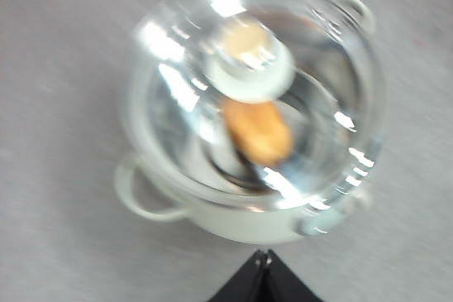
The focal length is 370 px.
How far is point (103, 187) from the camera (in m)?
0.47
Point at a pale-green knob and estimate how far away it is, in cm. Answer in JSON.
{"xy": [248, 57], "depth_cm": 29.4}
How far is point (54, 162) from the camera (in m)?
0.49
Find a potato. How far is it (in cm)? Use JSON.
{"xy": [258, 131], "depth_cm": 38.4}
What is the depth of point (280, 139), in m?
0.40
